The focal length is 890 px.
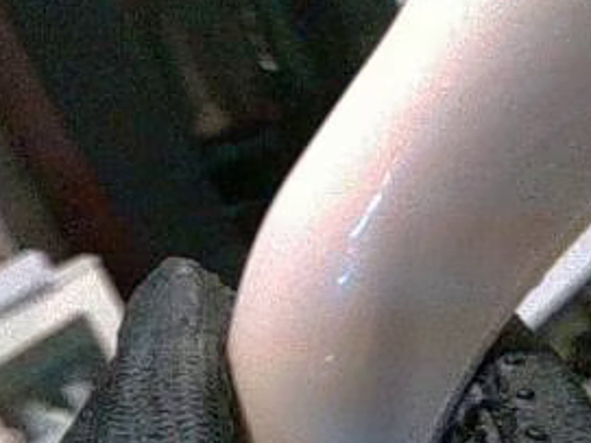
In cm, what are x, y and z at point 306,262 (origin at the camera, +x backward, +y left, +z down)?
(-7.3, -0.1, 0.3)

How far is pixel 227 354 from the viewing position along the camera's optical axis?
7.6 cm

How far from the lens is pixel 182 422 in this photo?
0.213ft

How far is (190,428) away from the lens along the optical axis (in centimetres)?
6.4

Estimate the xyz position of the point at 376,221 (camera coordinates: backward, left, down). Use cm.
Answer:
(-7.1, -0.6, 0.0)

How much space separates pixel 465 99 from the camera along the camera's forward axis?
7.0cm

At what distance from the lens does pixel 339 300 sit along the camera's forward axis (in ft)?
0.234

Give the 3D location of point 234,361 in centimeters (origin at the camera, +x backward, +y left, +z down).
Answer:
(-7.5, 0.5, 1.2)

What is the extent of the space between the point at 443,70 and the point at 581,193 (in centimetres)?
1.5

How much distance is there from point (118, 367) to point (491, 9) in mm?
41

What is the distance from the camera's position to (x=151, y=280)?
0.300 feet

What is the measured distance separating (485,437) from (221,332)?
24 millimetres

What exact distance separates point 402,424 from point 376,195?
0.061 feet

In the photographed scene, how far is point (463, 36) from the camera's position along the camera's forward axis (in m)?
0.070

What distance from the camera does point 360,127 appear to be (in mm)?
74

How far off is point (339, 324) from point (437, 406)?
11 mm

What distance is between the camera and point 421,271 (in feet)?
0.231
